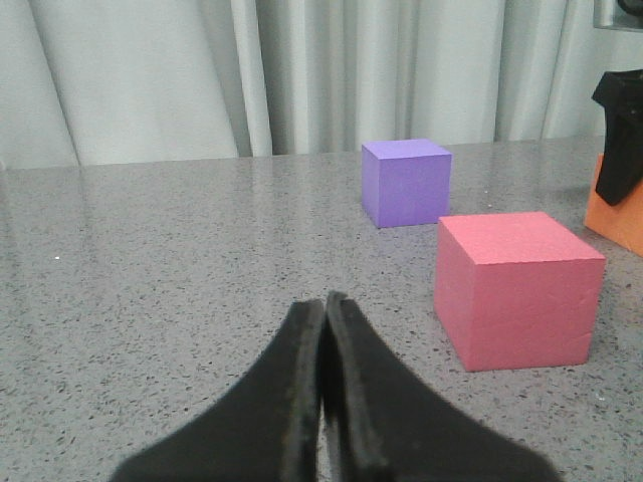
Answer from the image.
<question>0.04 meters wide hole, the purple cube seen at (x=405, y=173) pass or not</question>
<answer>No</answer>
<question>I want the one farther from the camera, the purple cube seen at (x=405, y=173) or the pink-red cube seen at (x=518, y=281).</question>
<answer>The purple cube</answer>
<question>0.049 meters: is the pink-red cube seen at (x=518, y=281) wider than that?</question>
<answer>Yes</answer>
